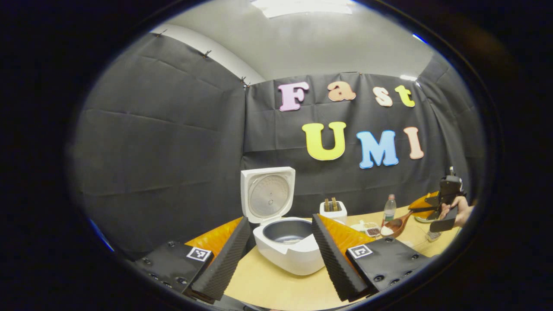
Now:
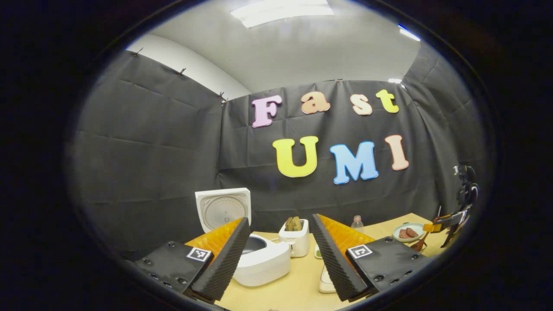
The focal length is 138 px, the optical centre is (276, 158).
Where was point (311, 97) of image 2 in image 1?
[337, 86]
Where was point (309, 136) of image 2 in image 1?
[337, 121]
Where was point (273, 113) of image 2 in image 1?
[300, 98]
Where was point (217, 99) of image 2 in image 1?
[239, 83]
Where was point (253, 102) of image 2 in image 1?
[279, 87]
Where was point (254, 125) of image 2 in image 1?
[281, 109]
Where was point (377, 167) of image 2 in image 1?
[397, 155]
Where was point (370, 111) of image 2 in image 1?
[390, 103]
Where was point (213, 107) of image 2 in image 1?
[236, 90]
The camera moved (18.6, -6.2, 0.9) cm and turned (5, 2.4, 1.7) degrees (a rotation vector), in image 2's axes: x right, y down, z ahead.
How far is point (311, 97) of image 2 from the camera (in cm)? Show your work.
Same point in image 1: (337, 86)
Lens distortion: too large to triangulate
Depth by eye ~ 111.1 cm
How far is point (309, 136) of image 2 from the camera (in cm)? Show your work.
Same point in image 1: (337, 121)
Lens distortion: too large to triangulate
Depth by eye ~ 103.5 cm
